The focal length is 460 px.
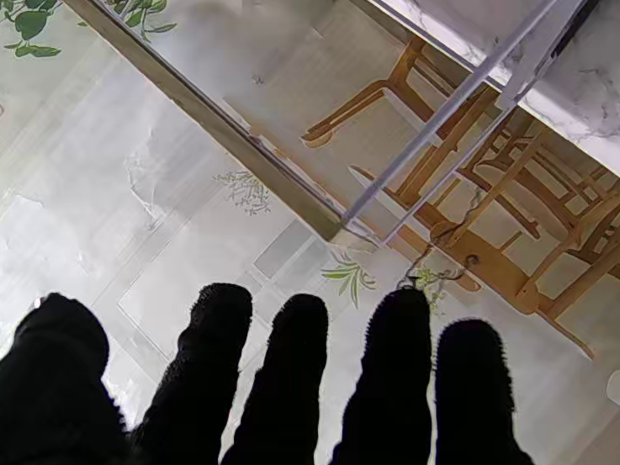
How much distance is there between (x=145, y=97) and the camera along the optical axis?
74.8 centimetres

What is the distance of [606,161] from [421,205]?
0.314m

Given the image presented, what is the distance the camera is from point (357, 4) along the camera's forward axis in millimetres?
757

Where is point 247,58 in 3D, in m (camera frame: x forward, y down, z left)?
(0.761, -0.283, 0.105)

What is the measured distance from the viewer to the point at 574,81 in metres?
0.362

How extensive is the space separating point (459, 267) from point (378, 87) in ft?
0.992

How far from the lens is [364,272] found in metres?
0.681

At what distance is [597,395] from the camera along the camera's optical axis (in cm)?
65.9

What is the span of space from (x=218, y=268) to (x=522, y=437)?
0.477 metres

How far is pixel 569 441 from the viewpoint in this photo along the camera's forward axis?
64.5 centimetres

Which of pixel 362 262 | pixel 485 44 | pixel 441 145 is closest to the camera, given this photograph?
pixel 485 44

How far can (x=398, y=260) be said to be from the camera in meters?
0.698

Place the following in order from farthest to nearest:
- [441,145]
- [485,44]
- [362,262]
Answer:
[441,145], [362,262], [485,44]

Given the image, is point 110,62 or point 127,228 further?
point 110,62

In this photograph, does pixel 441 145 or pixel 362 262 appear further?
pixel 441 145

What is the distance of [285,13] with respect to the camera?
0.763 meters

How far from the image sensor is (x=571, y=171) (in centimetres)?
72.6

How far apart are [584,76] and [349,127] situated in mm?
425

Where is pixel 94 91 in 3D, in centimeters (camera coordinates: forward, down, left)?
(76.2, -24.4, 37.2)

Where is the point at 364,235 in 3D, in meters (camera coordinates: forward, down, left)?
(0.702, 0.006, -0.077)

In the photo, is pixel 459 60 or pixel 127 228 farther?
pixel 127 228

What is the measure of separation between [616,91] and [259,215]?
1.512 ft

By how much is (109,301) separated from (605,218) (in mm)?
746
